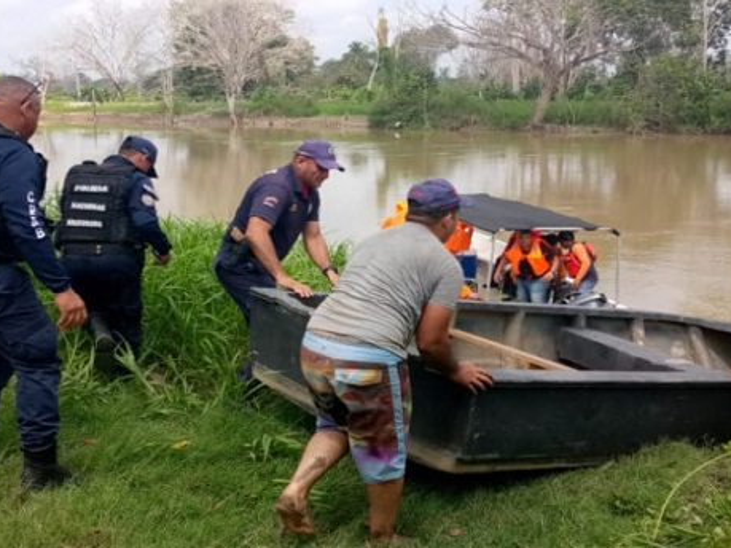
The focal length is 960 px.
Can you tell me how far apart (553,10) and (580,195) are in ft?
77.1

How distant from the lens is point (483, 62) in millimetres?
57566

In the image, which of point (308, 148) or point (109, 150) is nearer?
point (308, 148)

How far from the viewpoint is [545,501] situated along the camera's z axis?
12.2 feet

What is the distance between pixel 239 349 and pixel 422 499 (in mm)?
1868

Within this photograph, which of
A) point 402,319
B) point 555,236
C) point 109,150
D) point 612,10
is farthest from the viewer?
point 612,10

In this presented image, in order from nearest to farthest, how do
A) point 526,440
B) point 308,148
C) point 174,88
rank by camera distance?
point 526,440 < point 308,148 < point 174,88

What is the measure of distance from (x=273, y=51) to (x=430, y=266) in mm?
52813

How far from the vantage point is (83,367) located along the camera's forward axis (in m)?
4.90

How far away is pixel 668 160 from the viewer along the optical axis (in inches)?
1092

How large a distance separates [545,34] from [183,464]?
41061 mm

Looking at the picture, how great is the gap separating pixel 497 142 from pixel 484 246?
26027mm

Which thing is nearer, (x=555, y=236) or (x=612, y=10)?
(x=555, y=236)

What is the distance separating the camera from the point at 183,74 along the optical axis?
184 feet

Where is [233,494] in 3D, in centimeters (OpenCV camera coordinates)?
(-52, 86, 379)

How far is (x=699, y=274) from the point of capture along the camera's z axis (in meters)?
11.9

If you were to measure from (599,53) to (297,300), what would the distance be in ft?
133

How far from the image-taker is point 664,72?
37.0 metres

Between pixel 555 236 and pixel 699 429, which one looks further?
pixel 555 236

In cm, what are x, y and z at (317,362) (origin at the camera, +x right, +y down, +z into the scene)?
(-16, 30, 324)

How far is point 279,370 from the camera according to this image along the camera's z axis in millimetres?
4577

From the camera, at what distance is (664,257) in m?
13.2

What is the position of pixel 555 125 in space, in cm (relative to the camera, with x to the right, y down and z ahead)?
(816, -641, 4098)
